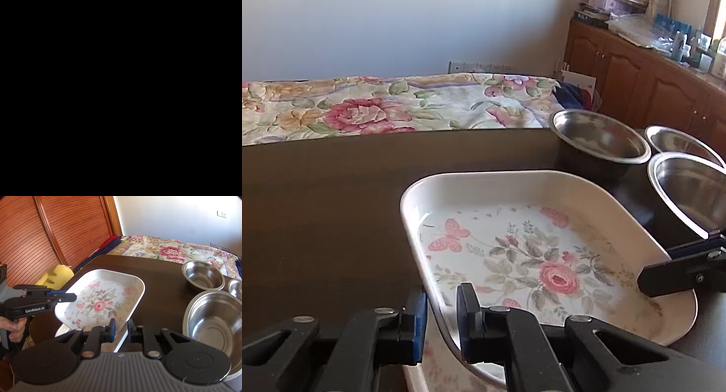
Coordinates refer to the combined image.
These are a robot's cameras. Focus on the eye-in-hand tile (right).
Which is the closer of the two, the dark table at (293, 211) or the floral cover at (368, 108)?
That's the dark table.

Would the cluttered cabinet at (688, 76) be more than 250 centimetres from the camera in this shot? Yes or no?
No

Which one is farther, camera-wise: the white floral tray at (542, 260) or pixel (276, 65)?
Pixel (276, 65) is the farther one.

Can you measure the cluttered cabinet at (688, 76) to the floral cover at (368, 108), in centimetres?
It comes to 132.3 centimetres.

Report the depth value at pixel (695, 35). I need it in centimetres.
159.3 centimetres from the camera.

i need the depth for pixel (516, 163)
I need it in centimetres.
Estimated at 41.7 centimetres.

